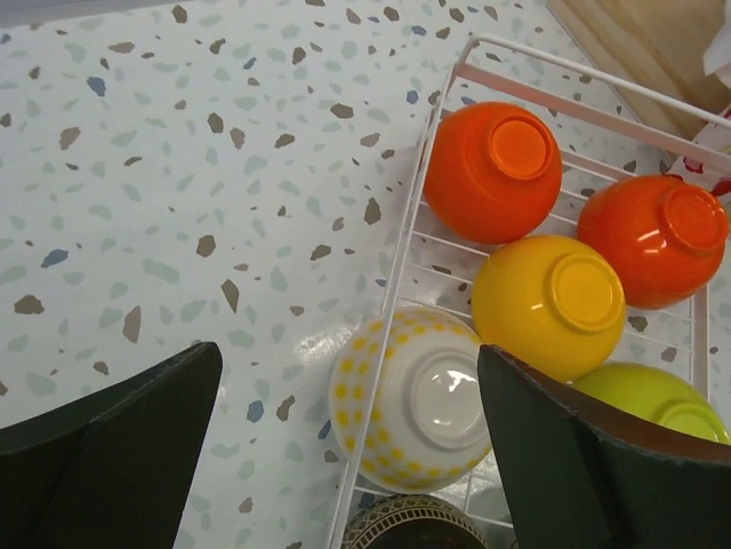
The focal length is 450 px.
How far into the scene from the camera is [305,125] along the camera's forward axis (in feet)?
1.306

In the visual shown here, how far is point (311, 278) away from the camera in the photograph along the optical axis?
0.362m

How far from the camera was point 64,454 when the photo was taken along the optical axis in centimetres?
7.2

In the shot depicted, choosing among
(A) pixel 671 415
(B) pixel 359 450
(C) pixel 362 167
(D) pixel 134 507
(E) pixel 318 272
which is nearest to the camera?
(D) pixel 134 507

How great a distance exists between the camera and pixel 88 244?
339 mm

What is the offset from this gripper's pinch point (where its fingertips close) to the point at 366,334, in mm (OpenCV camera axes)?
(4, 11, 134)

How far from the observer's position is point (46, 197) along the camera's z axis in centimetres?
34.3

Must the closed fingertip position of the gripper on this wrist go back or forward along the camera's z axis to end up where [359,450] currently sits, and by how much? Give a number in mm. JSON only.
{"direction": "forward", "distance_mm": 96}

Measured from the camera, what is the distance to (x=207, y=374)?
13.5cm

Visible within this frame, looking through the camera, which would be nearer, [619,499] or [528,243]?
[619,499]

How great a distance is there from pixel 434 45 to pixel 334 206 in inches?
8.22

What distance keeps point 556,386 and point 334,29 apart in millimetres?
432

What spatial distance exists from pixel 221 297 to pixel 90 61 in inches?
9.47

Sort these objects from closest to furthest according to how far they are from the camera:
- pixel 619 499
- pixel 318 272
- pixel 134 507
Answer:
1. pixel 619 499
2. pixel 134 507
3. pixel 318 272

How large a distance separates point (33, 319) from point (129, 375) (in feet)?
0.264

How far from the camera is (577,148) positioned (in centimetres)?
44.4

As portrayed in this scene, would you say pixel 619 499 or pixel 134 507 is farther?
pixel 134 507

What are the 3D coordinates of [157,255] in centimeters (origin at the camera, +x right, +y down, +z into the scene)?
(-16.8, -1.8, 34.6)

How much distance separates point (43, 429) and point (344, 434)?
8.18 inches

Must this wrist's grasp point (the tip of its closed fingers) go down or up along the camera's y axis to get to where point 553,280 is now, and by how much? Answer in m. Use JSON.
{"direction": "up", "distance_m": 0.023}

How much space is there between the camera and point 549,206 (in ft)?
1.081

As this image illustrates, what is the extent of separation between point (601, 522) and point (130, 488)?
0.090 meters

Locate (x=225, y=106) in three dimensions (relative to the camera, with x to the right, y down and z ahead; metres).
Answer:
(-0.130, -0.150, 0.390)

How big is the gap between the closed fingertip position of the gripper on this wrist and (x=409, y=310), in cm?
15.2

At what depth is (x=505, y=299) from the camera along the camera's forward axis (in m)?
0.297

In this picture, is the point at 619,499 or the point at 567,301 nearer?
the point at 619,499

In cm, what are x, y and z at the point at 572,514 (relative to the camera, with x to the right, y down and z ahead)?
(3.6, 4.3, 8.0)
